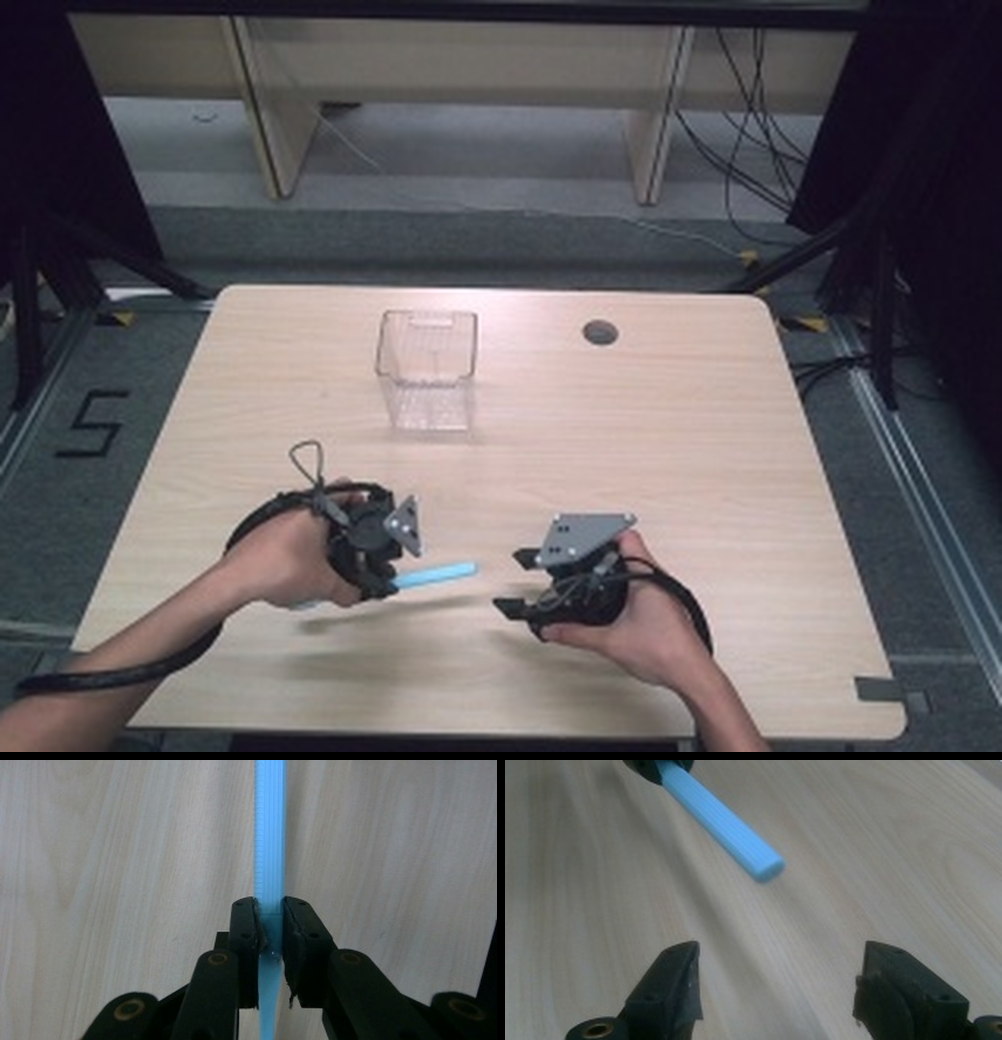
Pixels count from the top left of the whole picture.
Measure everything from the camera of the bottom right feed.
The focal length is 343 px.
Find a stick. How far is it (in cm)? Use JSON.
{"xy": [727, 825], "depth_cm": 12.7}
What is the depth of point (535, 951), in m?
0.151
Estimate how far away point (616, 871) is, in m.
0.177
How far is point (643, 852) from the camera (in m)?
0.184
